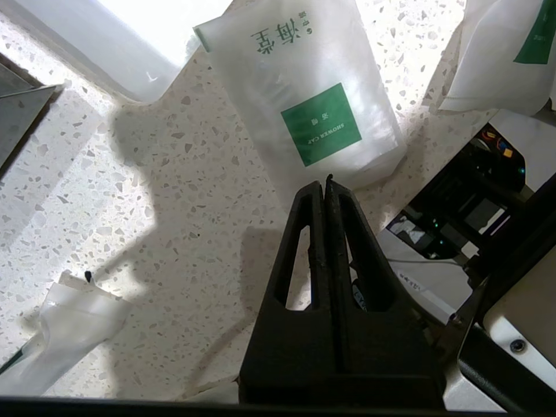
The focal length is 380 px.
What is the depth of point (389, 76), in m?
0.178
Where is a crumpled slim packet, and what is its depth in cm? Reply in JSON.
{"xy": [61, 324], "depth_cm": 18.7}
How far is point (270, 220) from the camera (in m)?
0.199
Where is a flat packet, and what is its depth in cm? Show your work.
Pixel: (303, 99)
Opposite edges: (244, 121), (377, 65)
Size in pixels = sqrt((377 - 244)^2 + (121 - 65)^2) = 144 px
True size: about 6.4 cm
Distance from the camera = focal length * true size / size in pixels = 380 * 6.4 / 144 = 16.9 cm
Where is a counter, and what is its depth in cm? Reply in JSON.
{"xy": [170, 232], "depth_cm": 19.5}
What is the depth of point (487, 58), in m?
0.156
